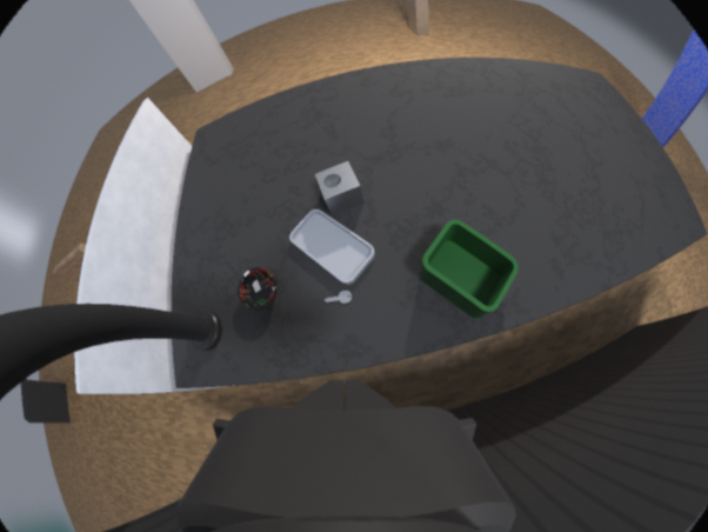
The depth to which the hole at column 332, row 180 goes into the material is 2.7 cm.
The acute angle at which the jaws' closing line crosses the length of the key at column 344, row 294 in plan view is 7 degrees.
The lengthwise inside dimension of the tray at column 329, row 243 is 15.9 cm.
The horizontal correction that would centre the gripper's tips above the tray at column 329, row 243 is 24.3 cm.
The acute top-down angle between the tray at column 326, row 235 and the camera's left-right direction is 40 degrees.
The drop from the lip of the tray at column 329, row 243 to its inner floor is 1.1 cm.
